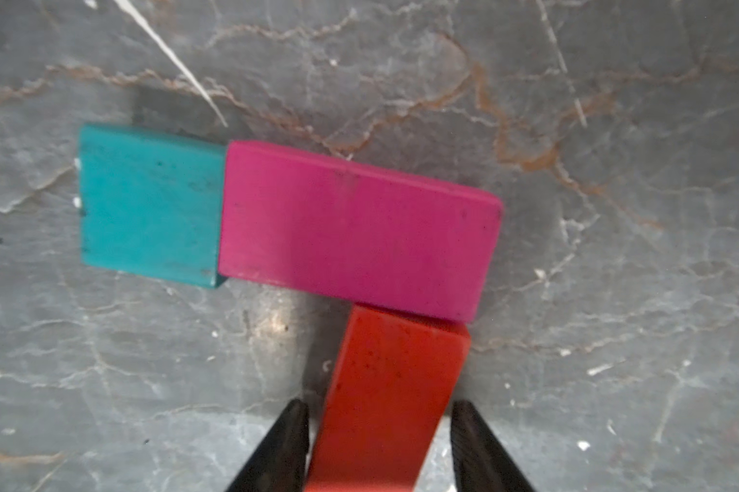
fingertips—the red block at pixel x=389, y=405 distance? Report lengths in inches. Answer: About 0.7 inches
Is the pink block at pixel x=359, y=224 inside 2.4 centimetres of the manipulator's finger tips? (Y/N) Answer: N
